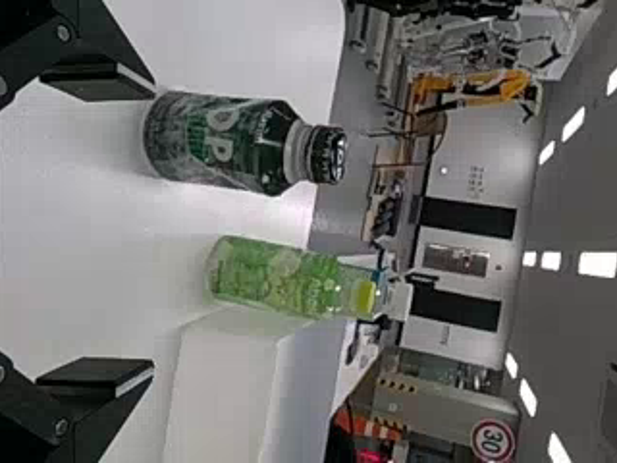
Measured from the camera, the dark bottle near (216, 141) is 263 mm away.
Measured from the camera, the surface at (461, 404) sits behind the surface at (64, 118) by 7023 mm.
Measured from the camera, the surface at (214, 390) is 364 mm away.
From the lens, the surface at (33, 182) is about 227 mm away.
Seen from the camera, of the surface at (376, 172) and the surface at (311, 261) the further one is the surface at (376, 172).
